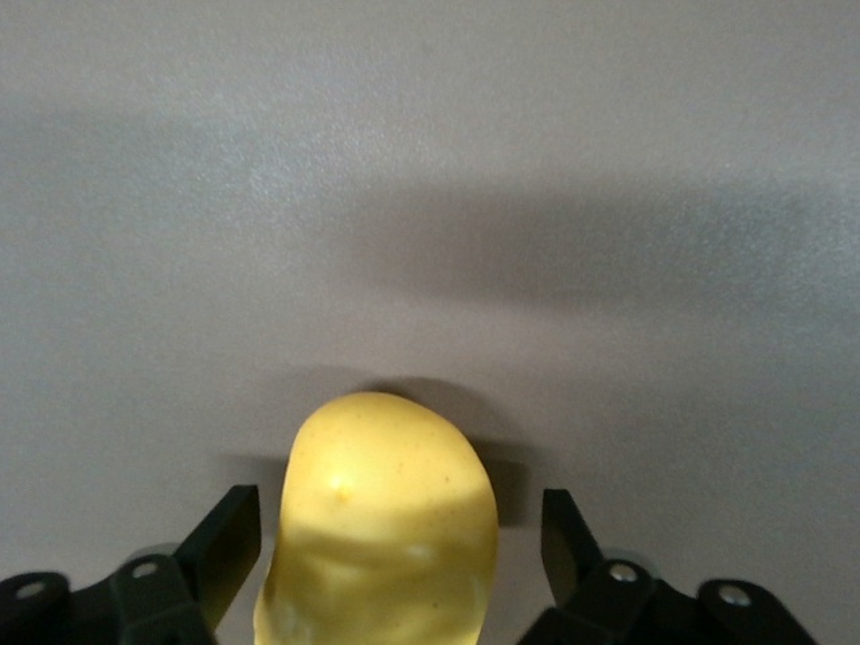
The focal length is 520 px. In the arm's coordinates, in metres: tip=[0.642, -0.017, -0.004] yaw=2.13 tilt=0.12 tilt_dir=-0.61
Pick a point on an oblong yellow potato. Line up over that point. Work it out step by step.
Oblong yellow potato: pixel (383, 561)
Spot straight below the gripper: (401, 525)
Gap right in the picture ≈ 0.005 m (measured parallel to the ground, though from here the point appears left of the landing spot)
Gap up in the picture ≈ 0.017 m (measured parallel to the ground, though from here the point appears below the landing spot)
Picture right, in the arm's axes = (cos(yaw), sin(yaw)) = (cos(2.13), sin(2.13)) = (-0.531, 0.848)
Picture up, in the arm's axes = (-sin(yaw), cos(yaw)) = (-0.848, -0.531)
Move = gap right × picture right + gap up × picture up = 0.005 × (-0.531, 0.848) + 0.017 × (-0.848, -0.531) = (-0.017, -0.005) m
New position = tip + move = (0.642, -0.017) + (-0.017, -0.005) = (0.625, -0.022) m
Length of the move = √((-0.017)² + (-0.005)²) = 0.018 m
Lined up already (within 0.02 m)? 0.018 < 0.02, so yes
